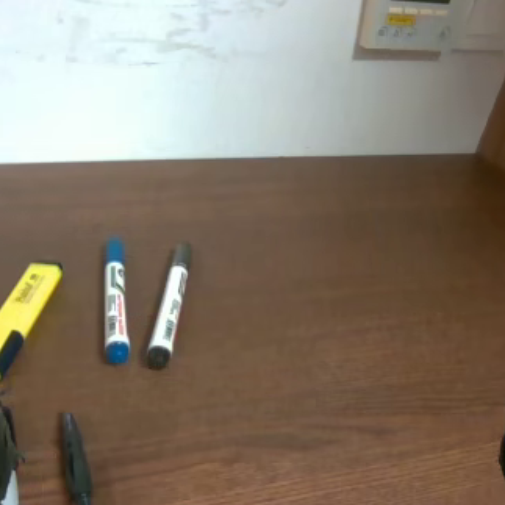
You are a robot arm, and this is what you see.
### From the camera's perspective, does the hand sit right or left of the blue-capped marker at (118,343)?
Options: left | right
right

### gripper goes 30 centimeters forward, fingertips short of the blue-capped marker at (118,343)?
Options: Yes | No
No

